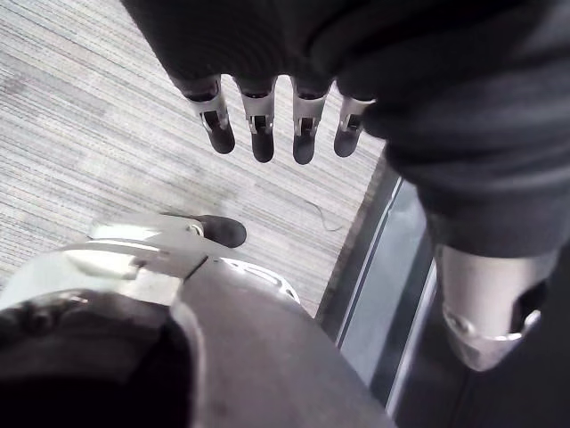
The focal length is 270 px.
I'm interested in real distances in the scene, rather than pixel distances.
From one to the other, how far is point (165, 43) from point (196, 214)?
51.4cm

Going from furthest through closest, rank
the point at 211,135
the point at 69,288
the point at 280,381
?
the point at 211,135
the point at 69,288
the point at 280,381

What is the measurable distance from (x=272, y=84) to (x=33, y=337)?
5.34 inches

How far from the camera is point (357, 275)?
532 mm

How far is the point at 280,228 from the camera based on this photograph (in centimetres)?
60.9

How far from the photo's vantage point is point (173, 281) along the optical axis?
123 mm

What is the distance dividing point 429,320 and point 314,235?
0.956 ft

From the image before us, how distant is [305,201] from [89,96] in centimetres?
46.4

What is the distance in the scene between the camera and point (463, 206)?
6.5 cm

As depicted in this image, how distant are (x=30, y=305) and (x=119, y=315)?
0.103 ft

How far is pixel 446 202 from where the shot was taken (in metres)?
0.07

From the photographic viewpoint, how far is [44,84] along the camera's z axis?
1.577ft

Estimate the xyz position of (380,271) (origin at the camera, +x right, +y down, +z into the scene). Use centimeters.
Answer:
(17.1, 9.8, 53.1)

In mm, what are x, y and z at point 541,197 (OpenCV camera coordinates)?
(53, -5, 58)

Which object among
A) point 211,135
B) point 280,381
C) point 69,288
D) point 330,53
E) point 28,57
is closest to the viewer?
point 330,53

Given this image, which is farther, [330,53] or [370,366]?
[370,366]

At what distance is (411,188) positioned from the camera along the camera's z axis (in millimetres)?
548

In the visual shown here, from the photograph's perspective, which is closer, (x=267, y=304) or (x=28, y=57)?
(x=267, y=304)

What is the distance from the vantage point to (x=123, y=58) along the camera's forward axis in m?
0.52

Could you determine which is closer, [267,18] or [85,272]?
[267,18]

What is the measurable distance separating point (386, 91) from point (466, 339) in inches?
3.20

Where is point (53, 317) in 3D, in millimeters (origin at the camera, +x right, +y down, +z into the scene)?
(-85, 34, 95)

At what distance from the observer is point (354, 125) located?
0.491 ft
